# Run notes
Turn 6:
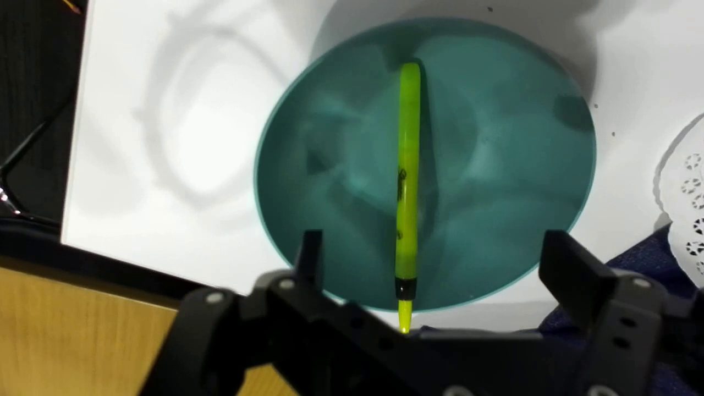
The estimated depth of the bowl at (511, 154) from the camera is 252 millimetres.
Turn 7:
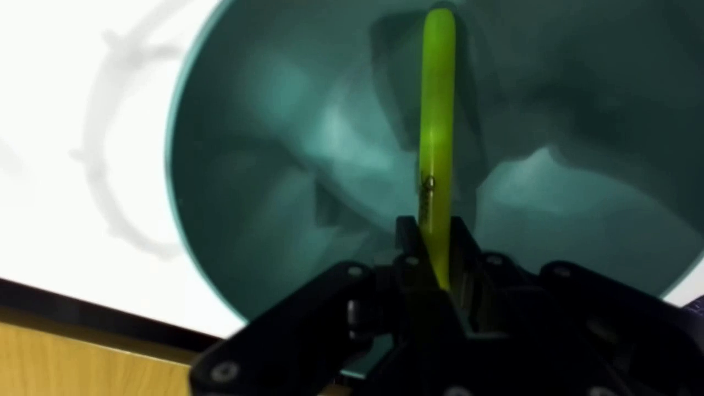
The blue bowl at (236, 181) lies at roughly 138 millimetres from the camera.
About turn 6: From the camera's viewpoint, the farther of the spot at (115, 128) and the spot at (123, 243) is the spot at (123, 243).
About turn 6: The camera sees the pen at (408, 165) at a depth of 230 millimetres.
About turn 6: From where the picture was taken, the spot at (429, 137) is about 254 millimetres away.
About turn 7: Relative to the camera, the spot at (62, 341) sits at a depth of 239 millimetres.
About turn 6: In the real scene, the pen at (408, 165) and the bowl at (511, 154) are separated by 71 millimetres, point to point.
